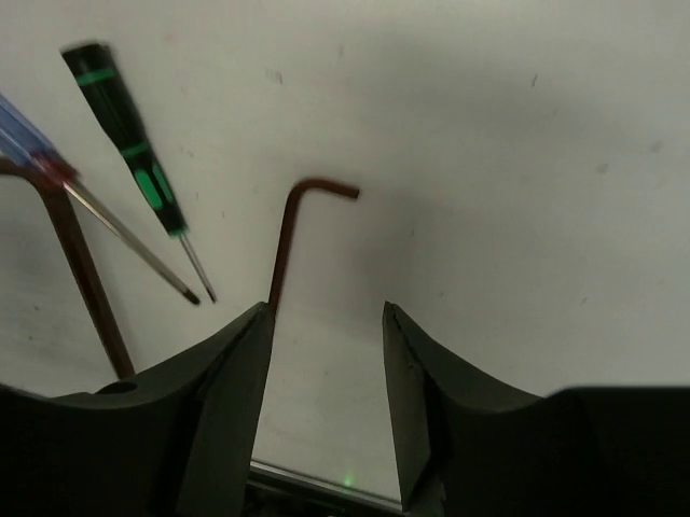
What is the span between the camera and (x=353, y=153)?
7.89 inches

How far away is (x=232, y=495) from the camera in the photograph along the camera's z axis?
0.10 meters

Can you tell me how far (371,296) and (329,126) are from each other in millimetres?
98

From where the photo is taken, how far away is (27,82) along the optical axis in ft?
0.67

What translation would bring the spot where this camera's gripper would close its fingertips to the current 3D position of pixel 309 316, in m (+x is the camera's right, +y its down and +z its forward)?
(-0.015, 0.015, 0.108)

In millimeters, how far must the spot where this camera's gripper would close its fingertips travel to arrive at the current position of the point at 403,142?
92

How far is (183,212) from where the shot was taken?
0.758ft

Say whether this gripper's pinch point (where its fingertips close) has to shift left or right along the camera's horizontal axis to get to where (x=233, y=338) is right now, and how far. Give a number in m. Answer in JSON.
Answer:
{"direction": "left", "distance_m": 0.022}

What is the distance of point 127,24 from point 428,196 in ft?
0.51

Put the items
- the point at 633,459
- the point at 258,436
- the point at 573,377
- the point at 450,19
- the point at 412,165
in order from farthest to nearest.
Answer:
the point at 258,436
the point at 573,377
the point at 412,165
the point at 450,19
the point at 633,459

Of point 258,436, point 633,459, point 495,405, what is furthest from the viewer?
point 258,436

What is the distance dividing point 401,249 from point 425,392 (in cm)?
15.3

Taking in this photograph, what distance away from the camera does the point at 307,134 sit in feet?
0.65

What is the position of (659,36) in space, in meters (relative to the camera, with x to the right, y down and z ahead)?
(0.119, -0.087, 0.159)

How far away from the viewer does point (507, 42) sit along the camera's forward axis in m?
0.17

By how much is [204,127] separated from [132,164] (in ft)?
0.14

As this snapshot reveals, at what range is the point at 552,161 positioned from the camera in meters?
0.19

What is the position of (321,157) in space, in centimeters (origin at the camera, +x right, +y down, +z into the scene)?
(-1.1, -5.2, 20.4)

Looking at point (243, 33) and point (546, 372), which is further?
point (546, 372)

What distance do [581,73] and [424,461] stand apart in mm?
168

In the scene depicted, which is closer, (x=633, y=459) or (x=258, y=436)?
(x=633, y=459)

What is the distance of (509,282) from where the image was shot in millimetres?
225

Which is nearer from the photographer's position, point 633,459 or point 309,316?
point 633,459

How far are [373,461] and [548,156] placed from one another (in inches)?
9.97

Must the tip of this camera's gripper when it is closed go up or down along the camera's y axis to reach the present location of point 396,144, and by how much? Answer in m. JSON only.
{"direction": "up", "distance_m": 0.072}

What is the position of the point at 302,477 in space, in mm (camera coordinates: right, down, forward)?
(-36, 180, 356)

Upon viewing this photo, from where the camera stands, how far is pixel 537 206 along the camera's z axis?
0.20 meters
